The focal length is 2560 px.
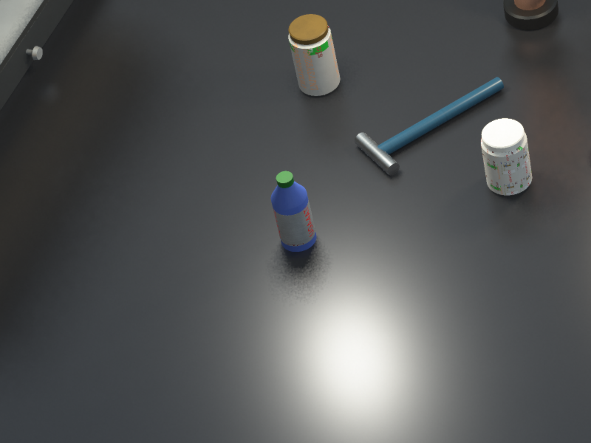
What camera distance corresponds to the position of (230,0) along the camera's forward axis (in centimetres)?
513.1

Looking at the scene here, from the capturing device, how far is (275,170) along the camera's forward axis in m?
4.766

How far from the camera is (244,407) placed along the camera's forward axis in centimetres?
436.8

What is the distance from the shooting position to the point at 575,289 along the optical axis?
174.63 inches

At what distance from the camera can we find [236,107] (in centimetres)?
490.5

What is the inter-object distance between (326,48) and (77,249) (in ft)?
1.982

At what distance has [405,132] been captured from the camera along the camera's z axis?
15.561 ft

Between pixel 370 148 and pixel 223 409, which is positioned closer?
pixel 223 409

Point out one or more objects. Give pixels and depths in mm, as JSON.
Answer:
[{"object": "bottle", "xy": [292, 214], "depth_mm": 4541}, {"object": "hammer", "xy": [422, 127], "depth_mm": 4750}]

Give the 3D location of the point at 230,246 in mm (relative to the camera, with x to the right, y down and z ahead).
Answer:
(-117, 45, 4645)

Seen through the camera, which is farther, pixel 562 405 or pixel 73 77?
pixel 73 77

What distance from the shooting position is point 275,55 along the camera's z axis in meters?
4.991

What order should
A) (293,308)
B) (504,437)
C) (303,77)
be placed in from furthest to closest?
1. (303,77)
2. (293,308)
3. (504,437)

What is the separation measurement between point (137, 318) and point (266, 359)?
26.8 cm

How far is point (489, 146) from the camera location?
4.545 metres

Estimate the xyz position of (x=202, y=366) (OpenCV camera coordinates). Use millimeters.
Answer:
(-161, 252, 4450)

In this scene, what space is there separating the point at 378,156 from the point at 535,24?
0.446 meters

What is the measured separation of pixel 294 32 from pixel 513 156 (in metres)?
0.524
